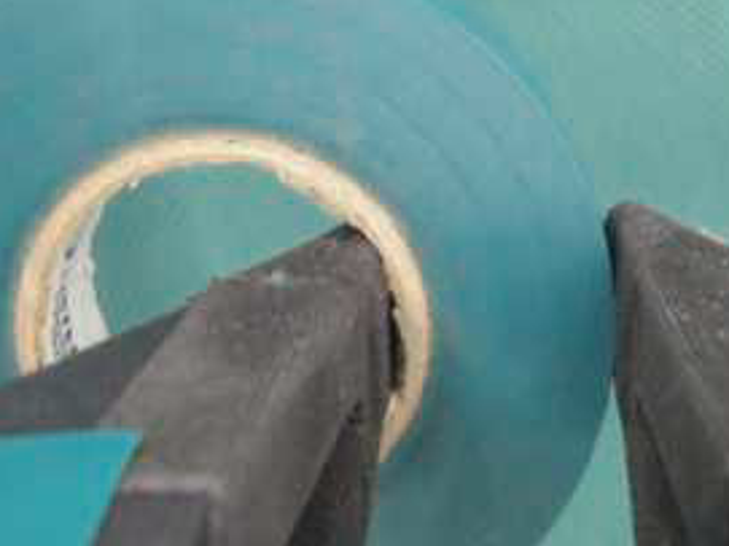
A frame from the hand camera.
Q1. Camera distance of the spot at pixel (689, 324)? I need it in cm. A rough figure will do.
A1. 12 cm.

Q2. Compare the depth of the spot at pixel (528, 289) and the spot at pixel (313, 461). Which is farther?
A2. The spot at pixel (528, 289).

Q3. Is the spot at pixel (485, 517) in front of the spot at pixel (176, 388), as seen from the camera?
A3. No.

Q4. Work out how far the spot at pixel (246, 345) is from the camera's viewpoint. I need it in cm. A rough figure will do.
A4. 11 cm.

